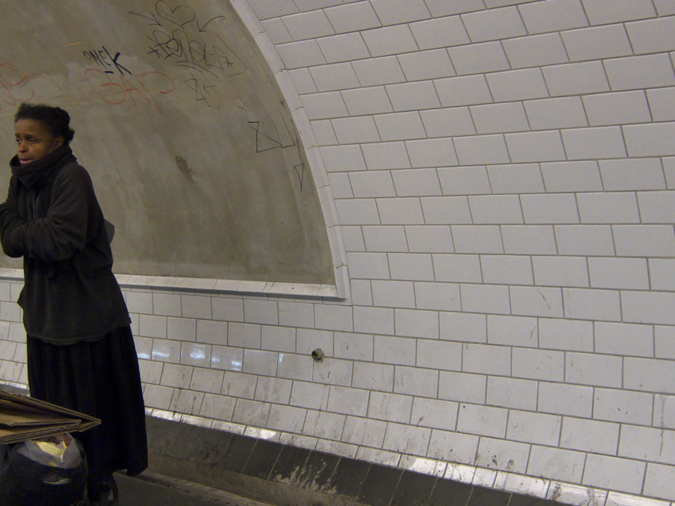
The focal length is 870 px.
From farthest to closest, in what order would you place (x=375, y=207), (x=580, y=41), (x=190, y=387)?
1. (x=190, y=387)
2. (x=375, y=207)
3. (x=580, y=41)

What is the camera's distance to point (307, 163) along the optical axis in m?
4.38

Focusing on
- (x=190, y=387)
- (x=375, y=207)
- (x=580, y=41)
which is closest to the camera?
(x=580, y=41)

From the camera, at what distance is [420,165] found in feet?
13.1

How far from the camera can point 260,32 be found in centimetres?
412

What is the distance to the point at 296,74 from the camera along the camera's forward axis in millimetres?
4157

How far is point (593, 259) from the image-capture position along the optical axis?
373cm

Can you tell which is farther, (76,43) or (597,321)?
(76,43)

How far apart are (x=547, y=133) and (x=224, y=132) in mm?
1809

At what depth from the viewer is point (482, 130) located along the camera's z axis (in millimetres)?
3779

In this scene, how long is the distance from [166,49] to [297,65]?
0.85 m

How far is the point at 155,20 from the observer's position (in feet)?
14.6

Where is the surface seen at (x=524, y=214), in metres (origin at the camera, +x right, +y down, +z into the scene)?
(0.80, -0.17, 3.83)

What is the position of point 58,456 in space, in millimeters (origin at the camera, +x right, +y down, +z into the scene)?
(-1175, 857, 3598)

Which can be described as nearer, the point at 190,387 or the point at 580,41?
the point at 580,41

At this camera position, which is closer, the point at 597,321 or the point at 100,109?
the point at 597,321

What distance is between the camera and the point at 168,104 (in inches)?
189

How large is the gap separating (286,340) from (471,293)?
113cm

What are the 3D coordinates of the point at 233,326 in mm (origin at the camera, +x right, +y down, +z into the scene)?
(-590, 416, 4931)

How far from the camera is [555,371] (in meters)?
3.89

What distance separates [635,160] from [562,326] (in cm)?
79

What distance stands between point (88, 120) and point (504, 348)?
114 inches

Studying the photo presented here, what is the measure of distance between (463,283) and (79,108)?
265cm
